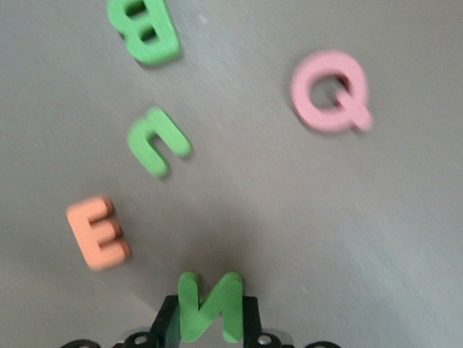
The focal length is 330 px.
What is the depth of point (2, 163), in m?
0.16
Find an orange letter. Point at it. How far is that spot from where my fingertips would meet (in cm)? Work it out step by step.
Where the fingertips would meet: at (210, 326), depth ≈ 16.4 cm
Orange letter: at (97, 233), depth ≈ 15.4 cm
Ahead = object depth - fingertip depth = 15.4 - 16.4 = -1.0 cm
Right of the fingertips ≈ -5.3 cm
Down from the fingertips ≈ -4.8 cm
Total distance = √(ahead² + right² + down²) = √((-1.0)² + (-5.3)² + (-4.8)²) = 7.2 cm
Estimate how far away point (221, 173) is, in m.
0.15
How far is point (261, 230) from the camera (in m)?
0.16
